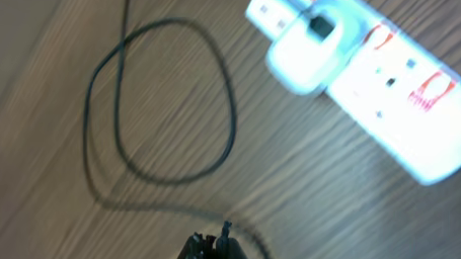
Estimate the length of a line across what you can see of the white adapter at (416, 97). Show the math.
Actual span ≈ 6.9 cm
Endpoints: (381, 143), (443, 63)
Apparent span = √((443 − 381)² + (143 − 63)²) = 101 px
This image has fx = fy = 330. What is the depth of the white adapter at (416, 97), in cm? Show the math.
Depth = focal length × actual span / apparent span = 330 × 6.9 / 101 = 22.5 cm
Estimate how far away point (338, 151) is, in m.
0.279
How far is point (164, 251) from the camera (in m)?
0.365
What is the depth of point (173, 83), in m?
0.364
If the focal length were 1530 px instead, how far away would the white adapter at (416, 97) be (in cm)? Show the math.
Depth = focal length × actual span / apparent span = 1530 × 6.9 / 101 = 104.5 cm
